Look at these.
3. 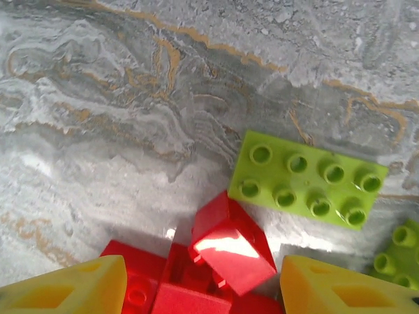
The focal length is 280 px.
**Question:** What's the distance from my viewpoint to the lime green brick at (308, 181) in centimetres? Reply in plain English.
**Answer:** Around 11.9 cm.

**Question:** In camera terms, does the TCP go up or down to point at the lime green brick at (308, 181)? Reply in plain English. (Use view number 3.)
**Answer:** Camera frame says up.

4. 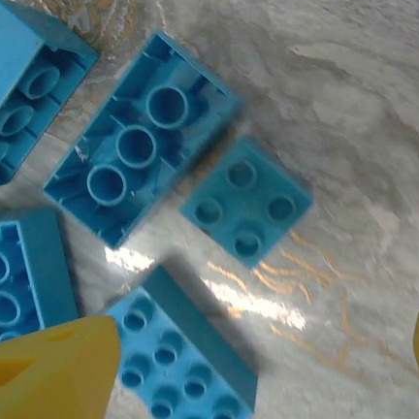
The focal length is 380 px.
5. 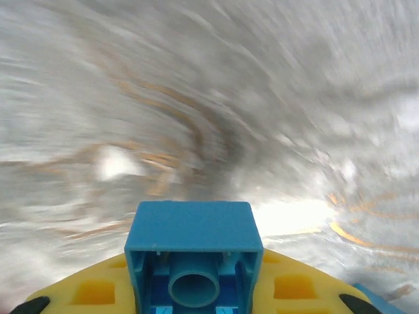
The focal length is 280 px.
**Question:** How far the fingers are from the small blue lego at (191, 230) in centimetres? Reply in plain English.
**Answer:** Around 3.0 cm to the small blue lego at (191, 230).

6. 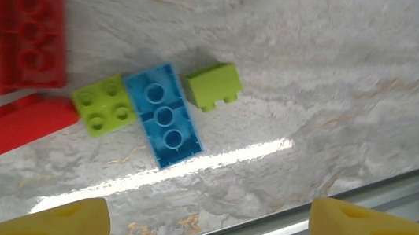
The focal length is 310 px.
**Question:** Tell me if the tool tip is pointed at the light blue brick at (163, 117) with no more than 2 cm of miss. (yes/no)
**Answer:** no

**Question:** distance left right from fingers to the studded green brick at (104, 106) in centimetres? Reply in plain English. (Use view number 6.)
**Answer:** I'd say 6.4 cm to the left.

